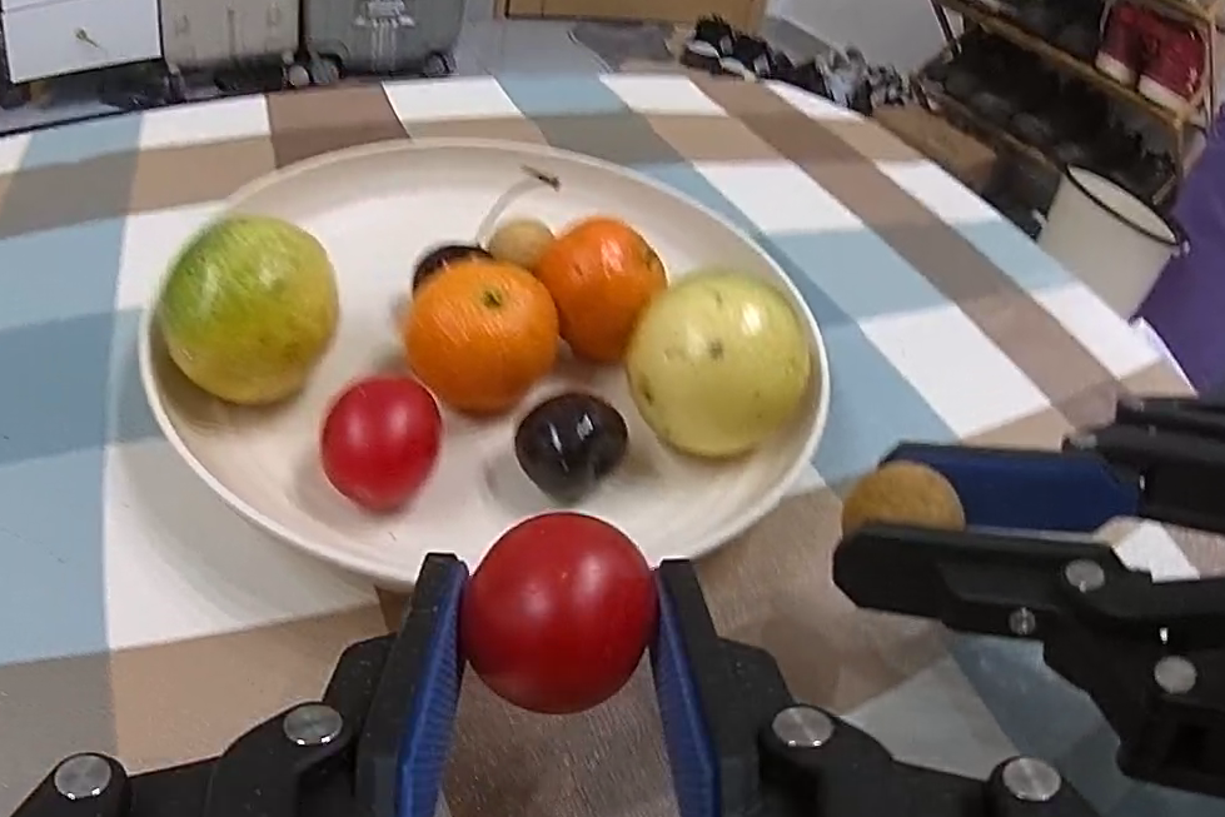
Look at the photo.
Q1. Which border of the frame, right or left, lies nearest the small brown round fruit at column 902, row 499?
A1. right

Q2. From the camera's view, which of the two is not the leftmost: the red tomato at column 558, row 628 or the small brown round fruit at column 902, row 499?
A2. the small brown round fruit

